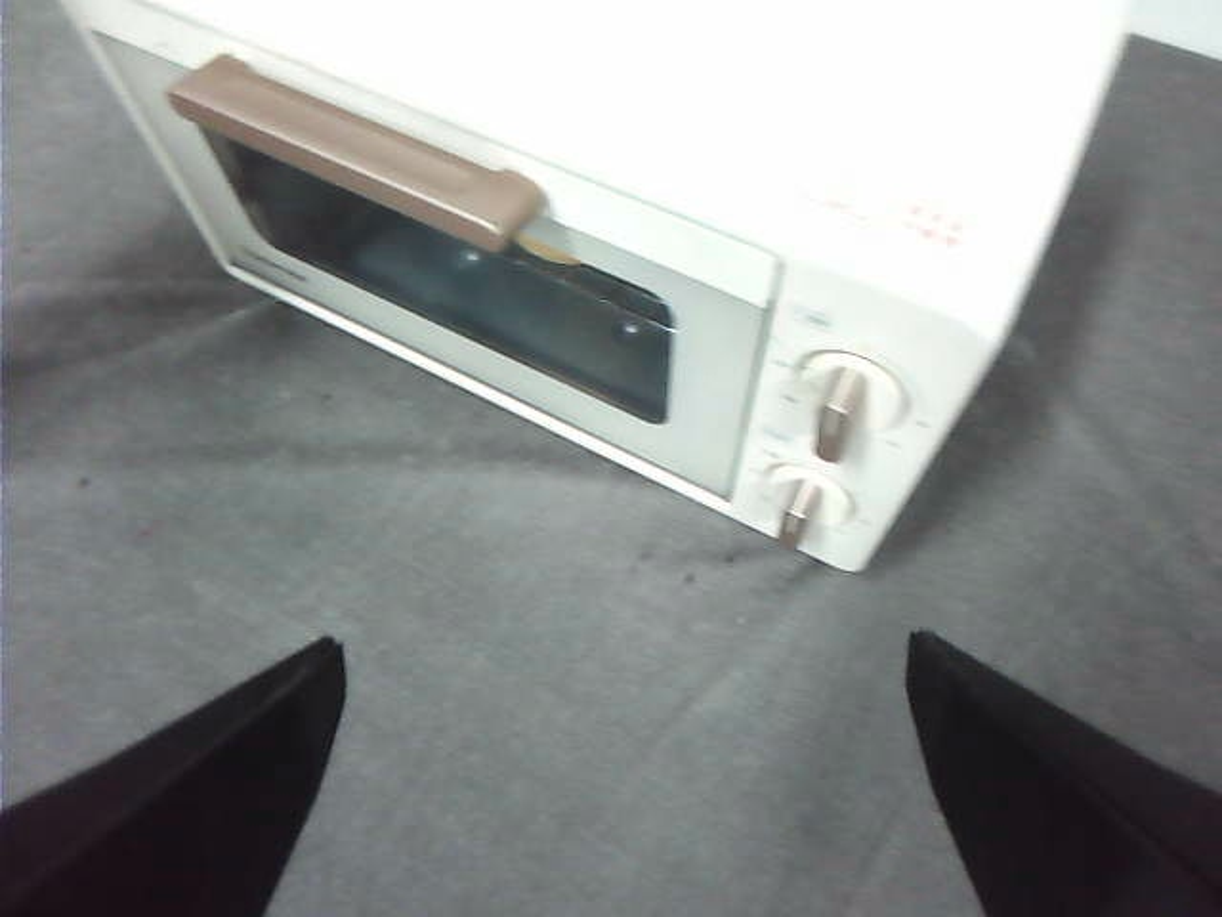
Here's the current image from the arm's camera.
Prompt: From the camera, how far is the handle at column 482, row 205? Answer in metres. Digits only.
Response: 0.271

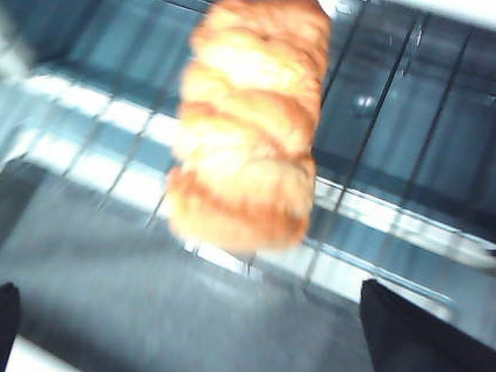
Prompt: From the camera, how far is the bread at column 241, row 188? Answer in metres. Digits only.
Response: 0.180

